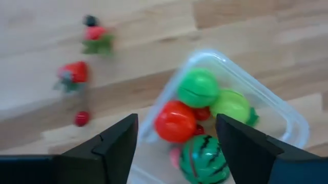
- gripper lateral delta to the small red ball at pixel [81, 118]: left by 12.5 centimetres
- the small red ball at pixel [81, 118] forward separation from the jaw tips along the gripper's axis: 10.2 centimetres
